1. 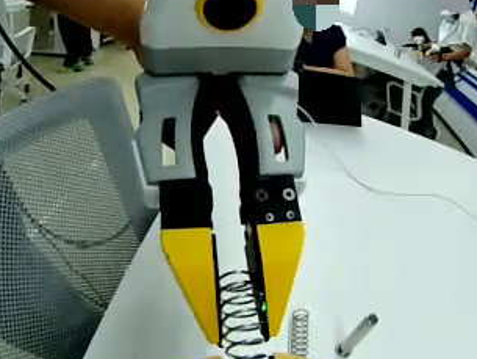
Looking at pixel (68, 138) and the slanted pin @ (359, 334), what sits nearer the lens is the slanted pin @ (359, 334).
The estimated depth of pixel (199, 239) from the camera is 0.13 m.
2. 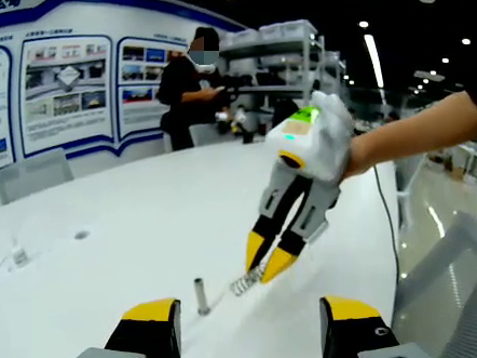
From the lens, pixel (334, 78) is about 3.20 m away.
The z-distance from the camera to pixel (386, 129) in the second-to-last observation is 0.76 m.
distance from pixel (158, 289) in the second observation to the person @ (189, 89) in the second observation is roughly 1.47 m
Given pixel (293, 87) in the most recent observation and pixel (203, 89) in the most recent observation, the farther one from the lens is pixel (293, 87) in the most recent observation.
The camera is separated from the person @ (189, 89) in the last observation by 1.51 m.
